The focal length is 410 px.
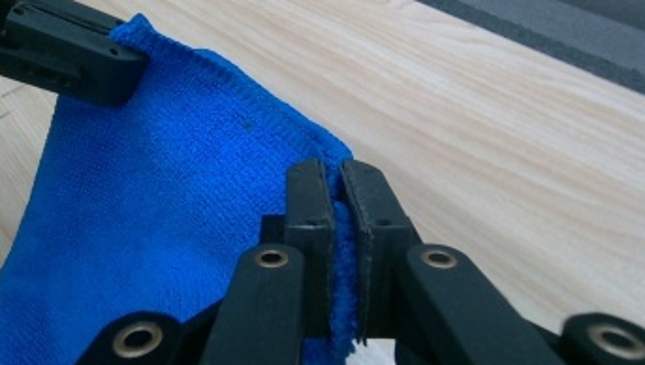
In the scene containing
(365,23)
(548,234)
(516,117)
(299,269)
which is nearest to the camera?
(299,269)

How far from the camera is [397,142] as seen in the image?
10.28 inches

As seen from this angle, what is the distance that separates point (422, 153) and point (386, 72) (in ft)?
0.249

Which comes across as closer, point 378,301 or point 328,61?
point 378,301

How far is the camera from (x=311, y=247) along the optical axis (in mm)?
77

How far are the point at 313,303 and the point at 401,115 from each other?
0.698 ft

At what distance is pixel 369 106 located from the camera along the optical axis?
27.8 centimetres

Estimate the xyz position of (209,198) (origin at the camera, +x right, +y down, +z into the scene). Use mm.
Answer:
(-32, 5, 114)

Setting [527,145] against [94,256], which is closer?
[94,256]

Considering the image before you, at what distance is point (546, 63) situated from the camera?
304 millimetres

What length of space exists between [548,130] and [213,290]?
0.796 ft

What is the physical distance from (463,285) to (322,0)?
0.333 m

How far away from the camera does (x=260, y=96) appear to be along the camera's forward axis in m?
0.119

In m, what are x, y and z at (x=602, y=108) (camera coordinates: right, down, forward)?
(0.184, -0.049, 0.279)

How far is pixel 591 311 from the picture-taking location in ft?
0.670

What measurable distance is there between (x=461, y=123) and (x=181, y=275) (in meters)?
0.212

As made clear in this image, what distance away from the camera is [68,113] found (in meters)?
0.142

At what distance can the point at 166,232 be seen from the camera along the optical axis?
12.2cm

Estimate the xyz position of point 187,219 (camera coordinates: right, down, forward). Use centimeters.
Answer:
(-4.0, 1.1, 11.8)

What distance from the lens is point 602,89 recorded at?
11.36 inches

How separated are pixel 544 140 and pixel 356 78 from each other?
12.8 cm

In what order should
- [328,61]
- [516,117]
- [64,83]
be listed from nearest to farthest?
[64,83] < [516,117] < [328,61]

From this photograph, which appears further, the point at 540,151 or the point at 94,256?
the point at 540,151
